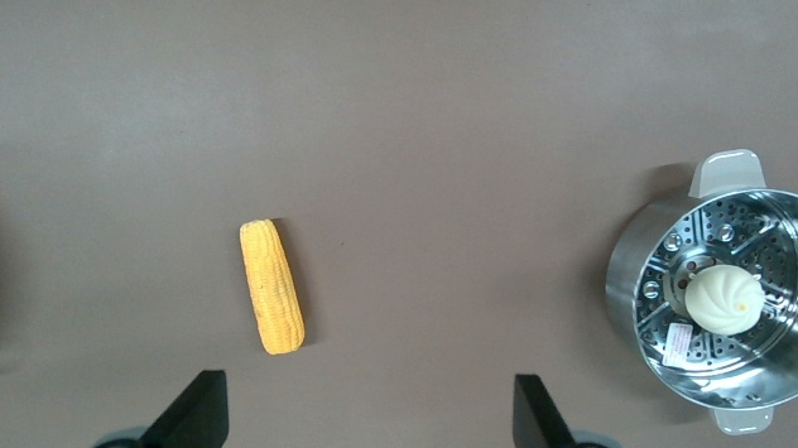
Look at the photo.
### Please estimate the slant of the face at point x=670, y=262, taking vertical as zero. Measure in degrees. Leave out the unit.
88

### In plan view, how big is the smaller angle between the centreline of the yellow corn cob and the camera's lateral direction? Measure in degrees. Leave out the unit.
79

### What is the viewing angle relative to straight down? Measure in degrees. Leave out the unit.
9

